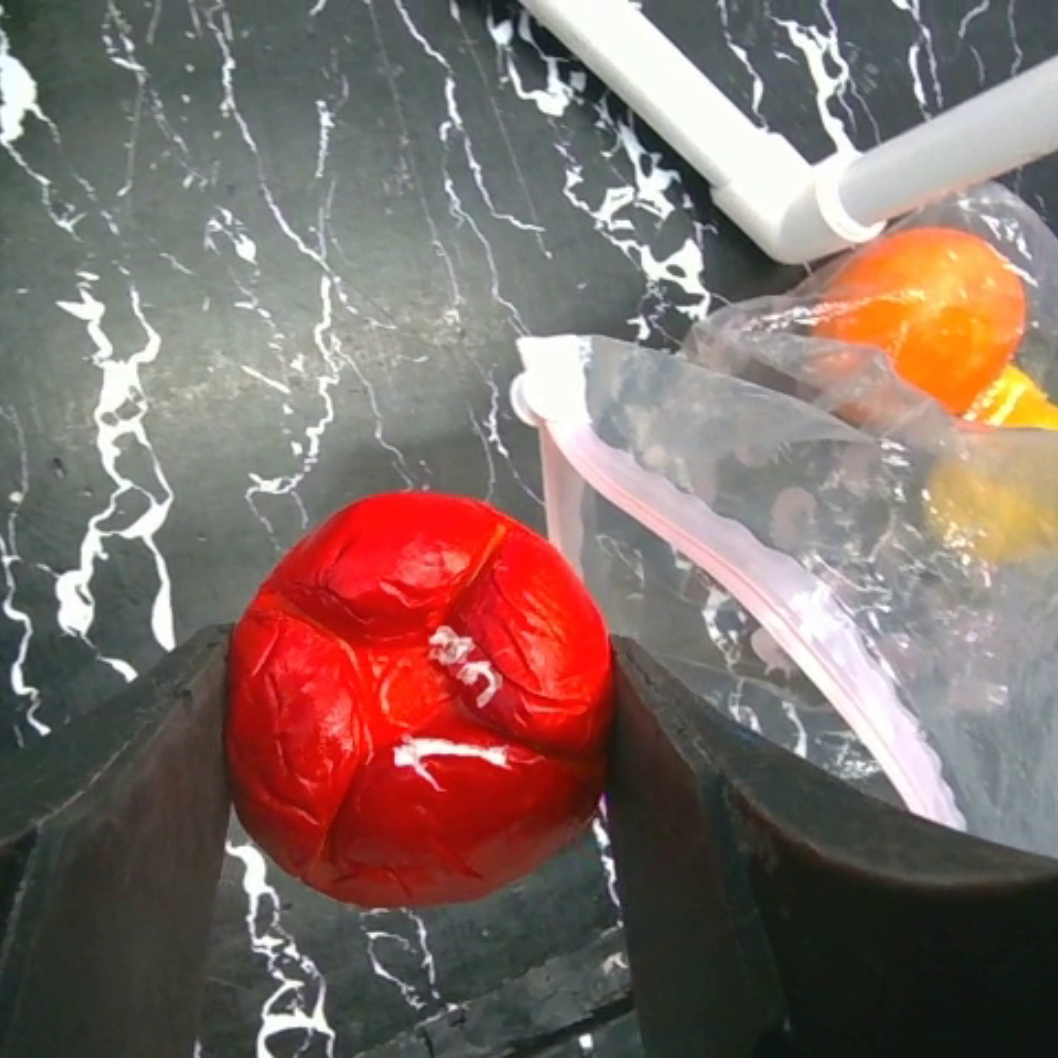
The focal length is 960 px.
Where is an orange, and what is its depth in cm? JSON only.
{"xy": [922, 298], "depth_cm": 35.2}
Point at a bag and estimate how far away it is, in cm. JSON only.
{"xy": [862, 552], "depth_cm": 23.6}
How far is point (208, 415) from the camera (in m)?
0.320
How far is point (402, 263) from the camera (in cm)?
34.2
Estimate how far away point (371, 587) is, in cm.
12.6
